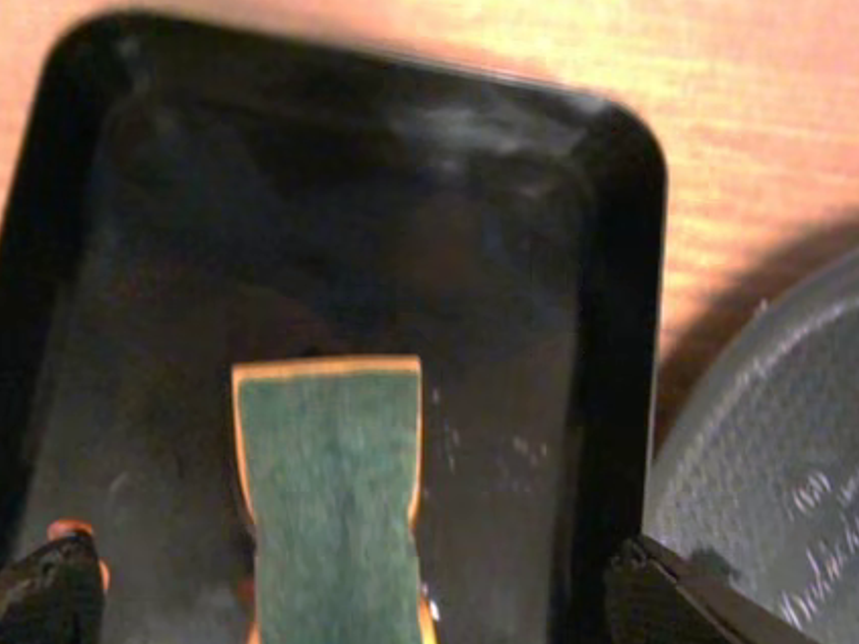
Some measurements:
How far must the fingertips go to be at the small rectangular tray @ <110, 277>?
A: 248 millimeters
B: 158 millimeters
B
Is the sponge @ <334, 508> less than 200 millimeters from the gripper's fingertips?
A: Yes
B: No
A
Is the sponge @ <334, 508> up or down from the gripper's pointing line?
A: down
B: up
A
